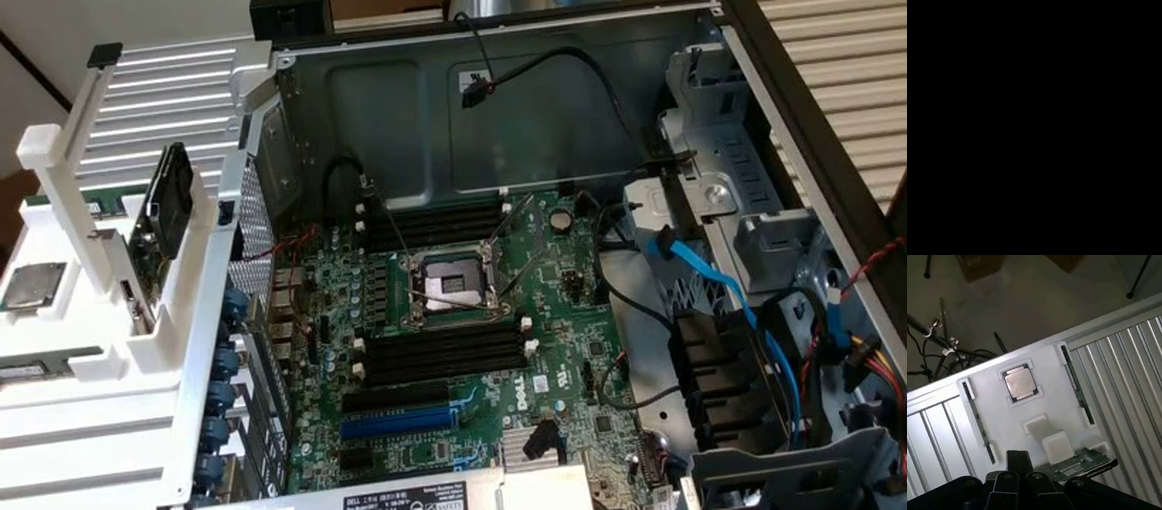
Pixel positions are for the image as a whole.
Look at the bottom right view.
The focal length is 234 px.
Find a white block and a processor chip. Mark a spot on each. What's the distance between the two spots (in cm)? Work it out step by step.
White block: at (1056, 446), depth ≈ 24.0 cm
Processor chip: at (1018, 382), depth ≈ 37.2 cm
Difference in the image plane ≈ 6.7 cm
Depth difference = 37.2 - 24.0 = 13.2 cm
Total distance = √(difference in the image plane² + depth difference²) = √(6.7² + 13.2²) = 14.8 cm
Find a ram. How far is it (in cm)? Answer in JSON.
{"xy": [1081, 465], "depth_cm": 32.2}
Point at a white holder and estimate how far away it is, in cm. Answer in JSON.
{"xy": [995, 404], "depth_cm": 38.2}
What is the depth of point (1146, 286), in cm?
117.2
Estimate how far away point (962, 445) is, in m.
0.388
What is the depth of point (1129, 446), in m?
0.397
